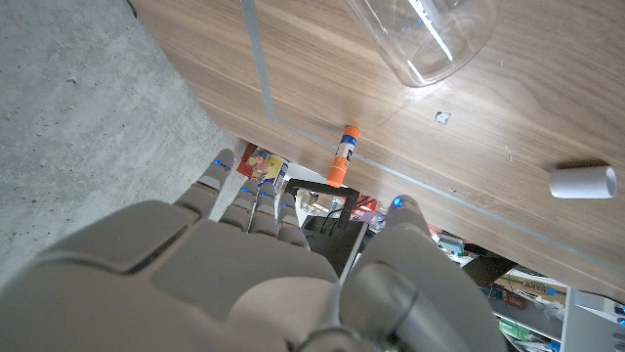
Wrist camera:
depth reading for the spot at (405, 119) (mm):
310
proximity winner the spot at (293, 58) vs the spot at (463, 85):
spot at (463, 85)
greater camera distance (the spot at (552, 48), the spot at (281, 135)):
spot at (281, 135)
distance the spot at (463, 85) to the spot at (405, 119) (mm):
87
